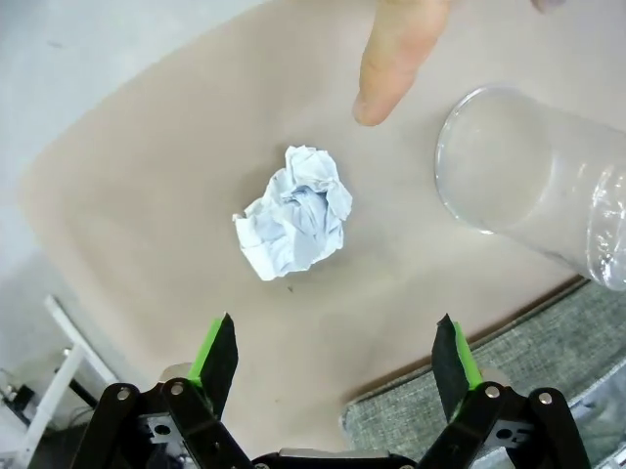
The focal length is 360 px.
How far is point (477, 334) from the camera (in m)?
0.235
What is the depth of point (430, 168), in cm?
18.4
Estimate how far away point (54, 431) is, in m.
1.267
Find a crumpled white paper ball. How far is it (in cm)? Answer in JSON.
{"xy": [293, 225], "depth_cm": 14.9}
